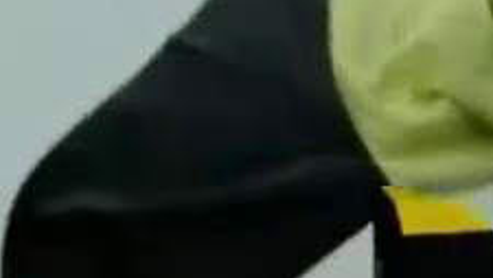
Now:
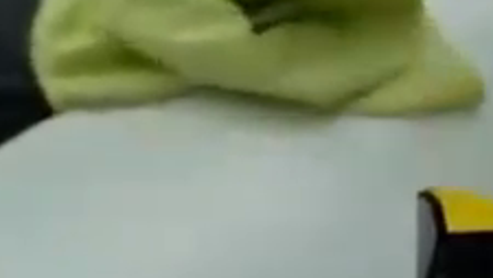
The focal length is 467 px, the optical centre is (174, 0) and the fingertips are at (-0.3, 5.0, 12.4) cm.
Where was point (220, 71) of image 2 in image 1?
out of view
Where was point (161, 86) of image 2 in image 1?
out of view
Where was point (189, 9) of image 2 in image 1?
out of view
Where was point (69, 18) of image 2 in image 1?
[388, 75]
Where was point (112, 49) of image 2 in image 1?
[459, 121]
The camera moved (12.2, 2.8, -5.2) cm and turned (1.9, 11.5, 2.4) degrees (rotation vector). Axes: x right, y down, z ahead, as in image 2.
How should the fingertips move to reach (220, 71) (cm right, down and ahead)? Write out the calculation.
Match in image 1: out of view, so can't triangulate
Depth ≈ 22.2 cm
Right of the camera = (x - centre x) × depth / focal length = (220 - 174) × 22.2 / 467 = 2.2 cm
Down from the camera = (y - centre y) × depth / focal length = (71 - 0) × 22.2 / 467 = 3.4 cm
From the fingertips = (right, down, depth) - fingertips = (2.2, 3.4, 22.2) - (-0.3, 5.0, 12.4) = (2.5, -1.6, 9.8) cm
Between the fingers? no
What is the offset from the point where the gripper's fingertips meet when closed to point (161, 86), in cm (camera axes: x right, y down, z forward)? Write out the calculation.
Match in image 1: out of view, so can't triangulate
Depth ≈ 23.4 cm
Right of the camera = (x - centre x) × depth / focal length = (161 - 174) × 23.4 / 467 = -0.7 cm
Down from the camera = (y - centre y) × depth / focal length = (86 - 0) × 23.4 / 467 = 4.3 cm
From the fingertips = (right, down, depth) - fingertips = (-0.7, 4.3, 23.4) - (-0.3, 5.0, 12.4) = (-0.4, -0.7, 11.0) cm
Between the fingers? no
